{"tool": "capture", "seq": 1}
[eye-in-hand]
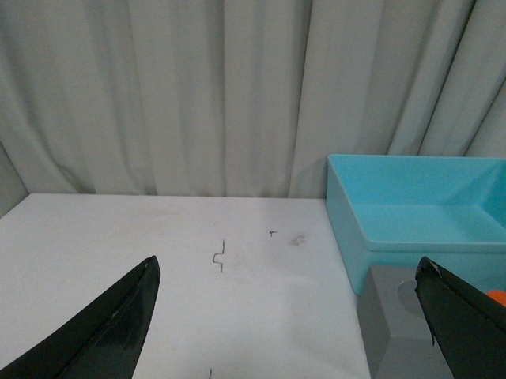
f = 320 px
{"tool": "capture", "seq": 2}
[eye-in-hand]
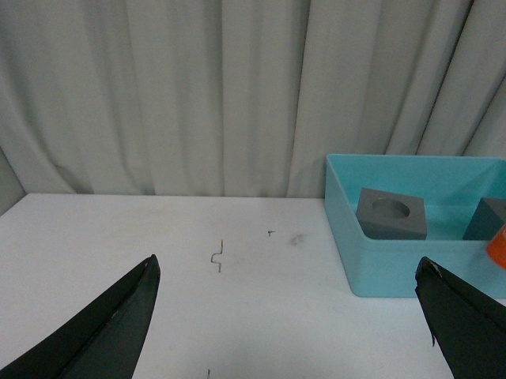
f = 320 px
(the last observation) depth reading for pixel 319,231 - 52.7 cm.
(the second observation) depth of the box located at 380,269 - 37.3 cm.
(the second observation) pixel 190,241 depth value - 50.2 cm.
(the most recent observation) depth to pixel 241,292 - 41.4 cm.
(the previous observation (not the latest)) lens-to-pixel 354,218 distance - 40.1 cm.
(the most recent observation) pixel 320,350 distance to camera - 34.6 cm.
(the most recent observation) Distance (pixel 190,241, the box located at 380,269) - 28.2 cm.
